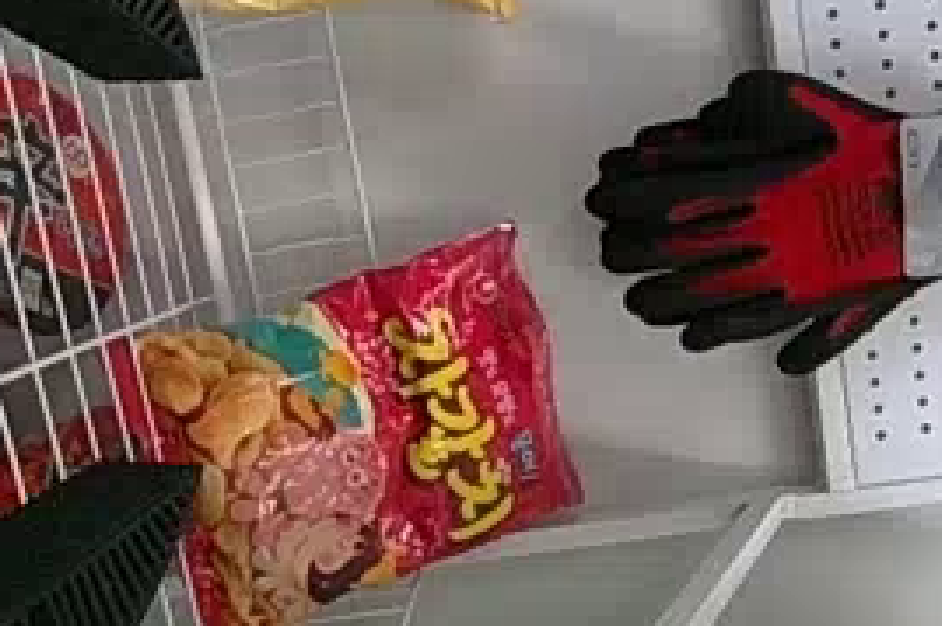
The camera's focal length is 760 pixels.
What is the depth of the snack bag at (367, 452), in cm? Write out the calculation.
Real size ≈ 15.4 cm
Edges: (318, 294), (405, 575)
Size in pixels = √((405 − 318)² + (575 − 294)²) = 294 px
Depth = focal length × real size ÷ size in pixels = 760 × 15.4 ÷ 294 = 39.8 cm
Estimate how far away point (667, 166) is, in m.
0.37
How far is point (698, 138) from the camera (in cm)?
37.6
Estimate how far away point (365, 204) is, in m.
0.46
